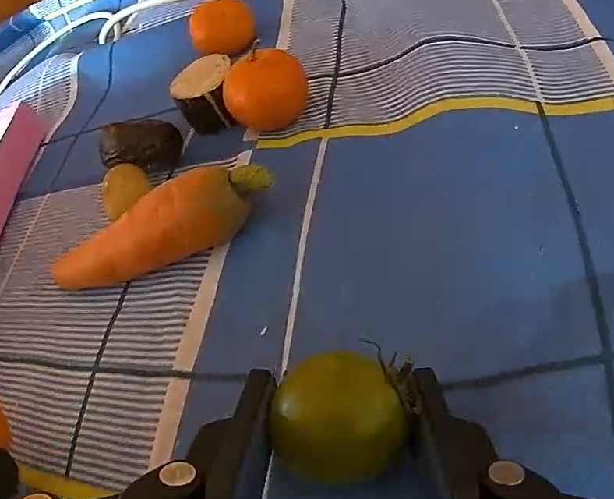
Tell me how far it is between the green tomato at (336, 418) and point (99, 51). Answer: ~327 mm
How far does the camera sit from the green tomato at (336, 418)? Answer: ~96 mm
For point (599, 5) and point (587, 315), whose distance to the camera is larger? Answer: point (599, 5)
Is the camera closer to point (8, 431) than to point (203, 90)? Answer: yes
For this image, determine the depth of point (110, 486). Answer: ~131 mm
Distance from point (203, 90) to point (599, 5)? Answer: ~209 mm
How far away from the viewer does point (99, 51) sit? Answer: ~313 mm
distance camera point (531, 176) Answer: ~150 mm
